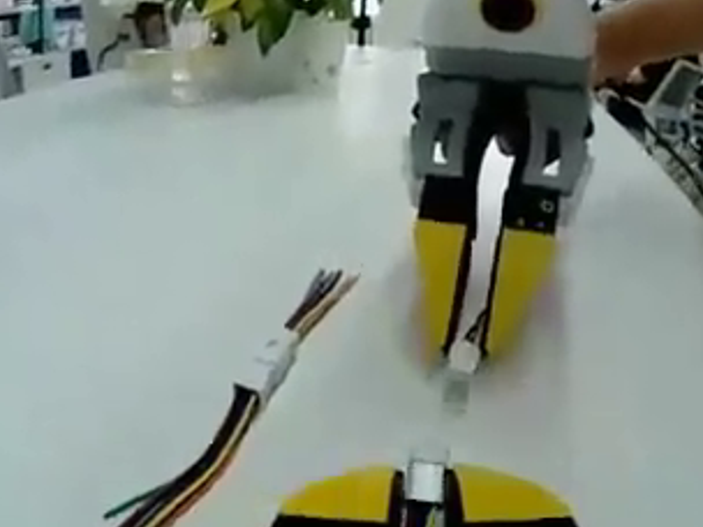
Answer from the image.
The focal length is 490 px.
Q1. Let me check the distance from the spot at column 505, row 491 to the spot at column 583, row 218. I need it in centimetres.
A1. Roughly 28.3 cm in a straight line.

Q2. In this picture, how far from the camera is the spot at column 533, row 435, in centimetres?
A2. Somewhere near 15.3 cm.

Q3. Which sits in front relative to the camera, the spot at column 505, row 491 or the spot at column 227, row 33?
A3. Pretty sure it's the spot at column 505, row 491.

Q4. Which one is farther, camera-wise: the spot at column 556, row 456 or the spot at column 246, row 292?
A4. The spot at column 246, row 292 is the more distant one.

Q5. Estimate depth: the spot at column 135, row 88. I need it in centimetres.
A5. 81.4 cm, roughly.

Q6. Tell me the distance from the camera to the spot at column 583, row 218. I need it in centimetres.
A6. It's 32.5 cm away.

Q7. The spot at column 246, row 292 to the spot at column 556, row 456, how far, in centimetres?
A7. Close to 15.6 cm.

